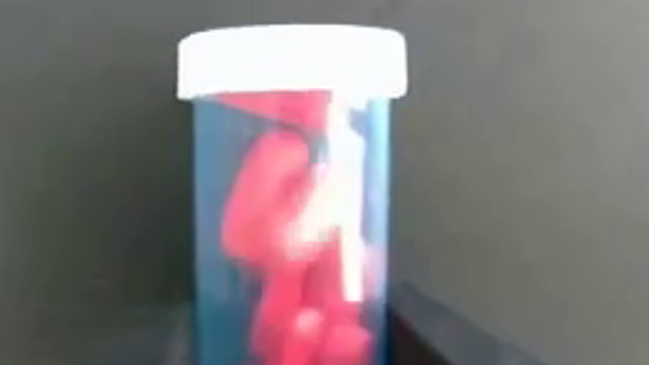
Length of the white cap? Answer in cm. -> 2.6
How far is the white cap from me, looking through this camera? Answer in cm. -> 8.7
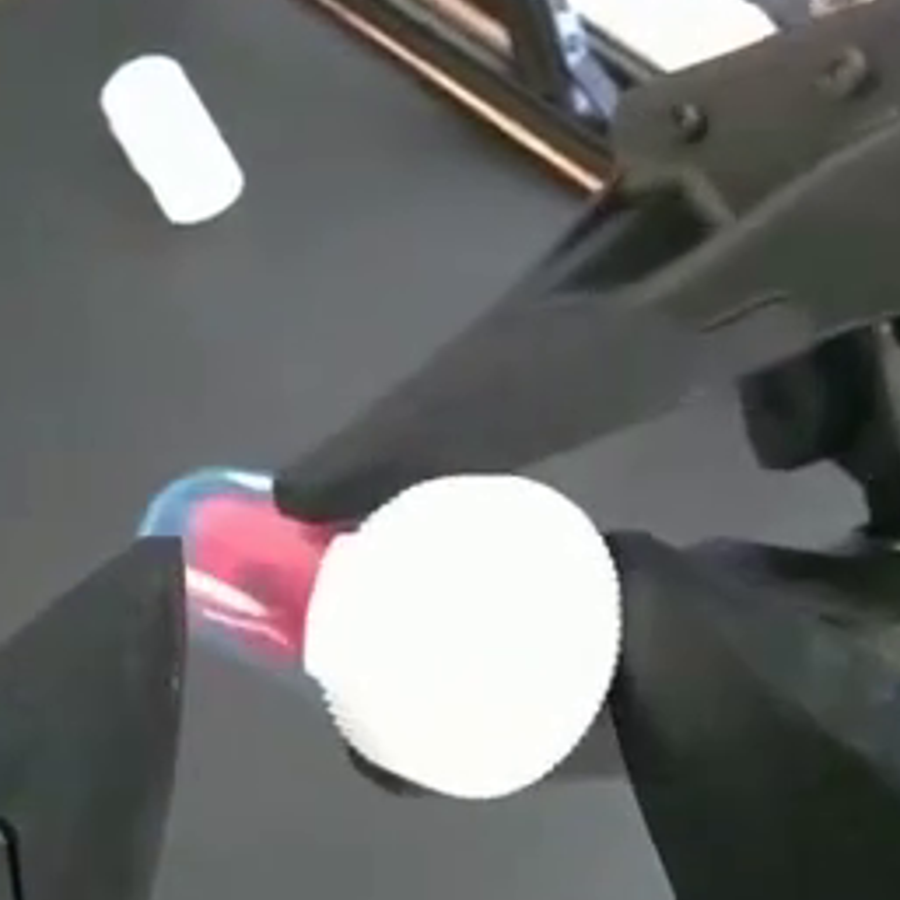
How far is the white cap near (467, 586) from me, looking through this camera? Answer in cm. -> 9.4
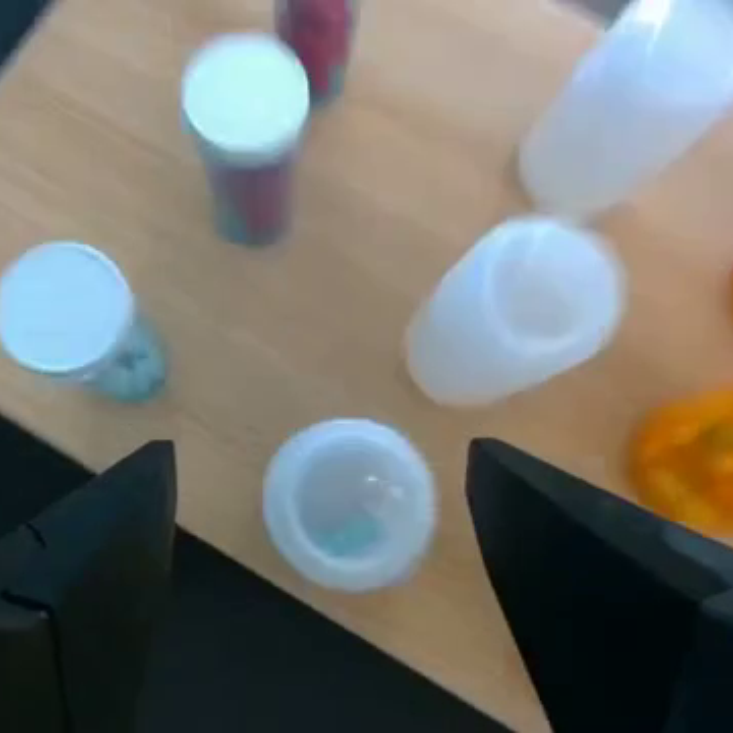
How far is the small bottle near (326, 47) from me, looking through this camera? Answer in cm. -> 17.9
